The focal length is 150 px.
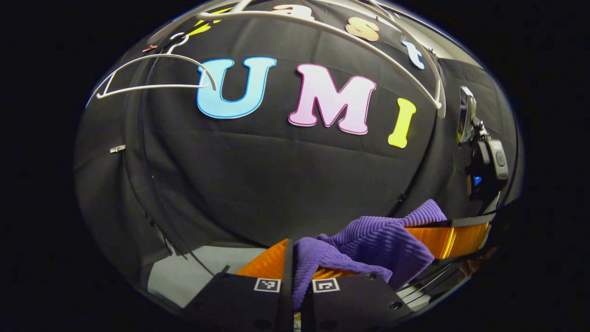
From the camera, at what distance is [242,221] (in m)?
0.722

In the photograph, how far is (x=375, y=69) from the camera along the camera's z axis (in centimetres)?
47.0

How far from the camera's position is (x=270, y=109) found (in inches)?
19.97

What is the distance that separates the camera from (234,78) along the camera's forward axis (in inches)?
17.39

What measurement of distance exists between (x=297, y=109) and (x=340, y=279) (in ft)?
1.805

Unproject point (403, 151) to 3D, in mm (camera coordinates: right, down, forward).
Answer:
(565, -88, 635)

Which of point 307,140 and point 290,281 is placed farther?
point 307,140

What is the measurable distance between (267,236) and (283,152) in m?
0.590

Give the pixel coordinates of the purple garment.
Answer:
[373, 242]

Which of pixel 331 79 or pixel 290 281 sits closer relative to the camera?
pixel 290 281

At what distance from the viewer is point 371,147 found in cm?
60.6

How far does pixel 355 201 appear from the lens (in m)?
0.723

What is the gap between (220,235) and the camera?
848 mm

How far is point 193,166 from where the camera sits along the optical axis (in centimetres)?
55.2

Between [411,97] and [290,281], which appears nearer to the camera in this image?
[290,281]

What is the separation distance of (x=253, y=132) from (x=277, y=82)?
22.9 cm

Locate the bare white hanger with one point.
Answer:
[151, 75]

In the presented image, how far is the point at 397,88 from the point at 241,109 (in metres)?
0.708

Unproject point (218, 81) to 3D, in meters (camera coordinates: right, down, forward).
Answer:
(-0.290, -0.368, 0.435)
